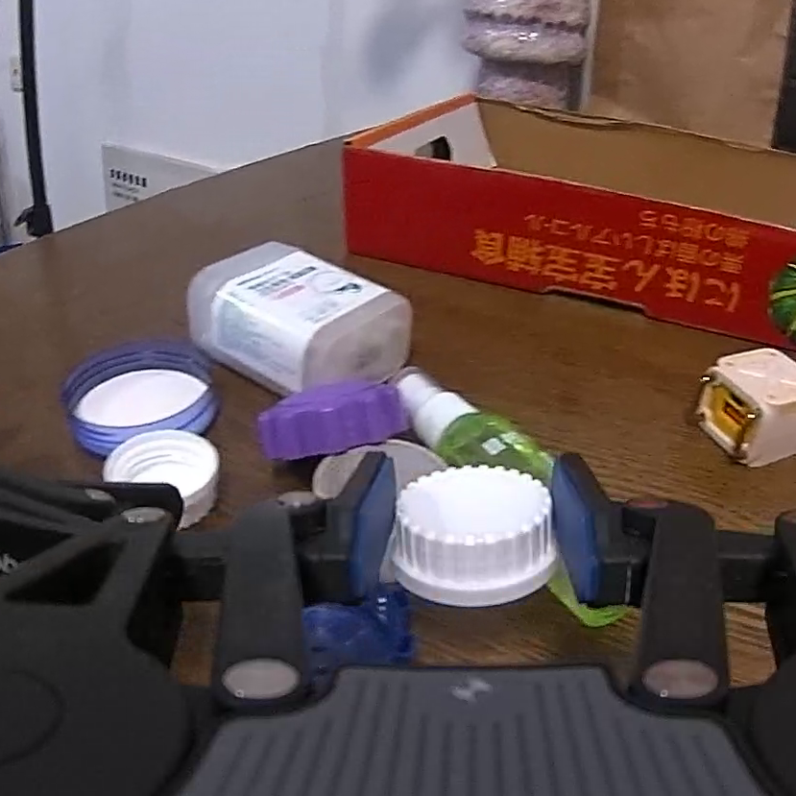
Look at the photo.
Q1. Assuming the camera doesn't move, which way should the blue-rimmed lid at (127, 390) be pushed sideways so it sits in the horizontal centre of the image?
A1. Right

Q2. To reach the green bottle, which way would the blue-rimmed lid need to slide across the image, right or left?
A2. Right

Q3. In image coordinates, must the red cardboard box at (767, 247) move up or down to reach the green bottle?
A3. Down

Q4. To reach the purple cap at (329, 416), which way would the green bottle need to slide across the image, right or left?
A4. Left

Q5. If the robot picked up the purple cap at (329, 416), would it need to carry it left or right to reach the red cardboard box at (767, 247)?
A5. Right

Q6. Regarding the picture, is the red cardboard box at (767, 247) down or up from the blue-rimmed lid?
A6. Up

Q7. If the red cardboard box at (767, 247) were pushed to the green bottle, would it move closer to the viewer or farther from the viewer?
A7. Closer

